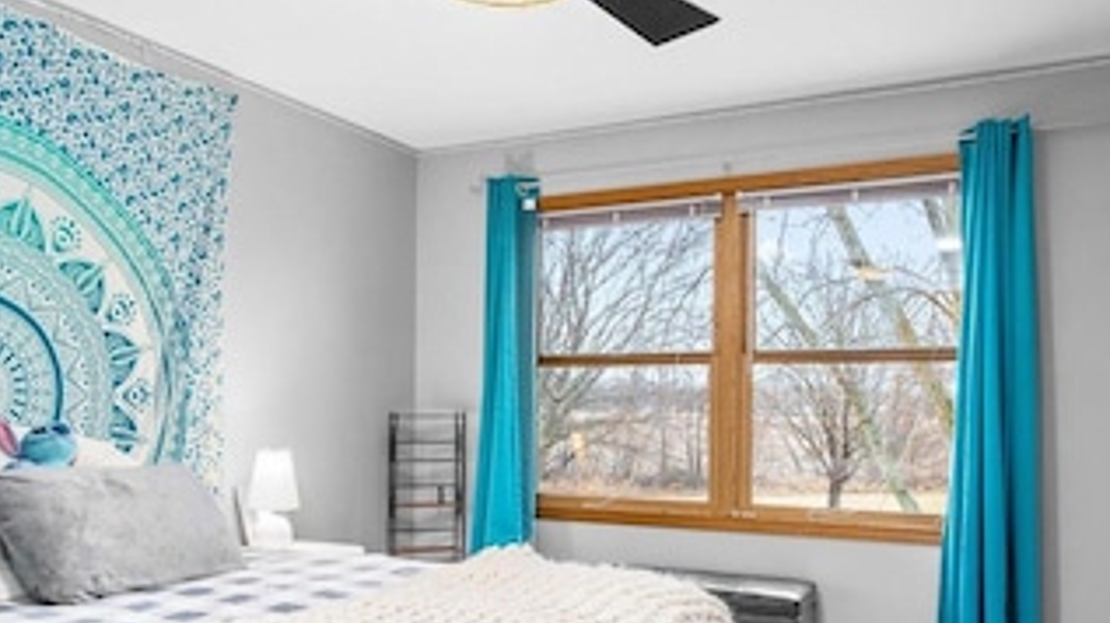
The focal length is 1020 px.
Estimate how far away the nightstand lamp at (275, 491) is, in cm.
402.0
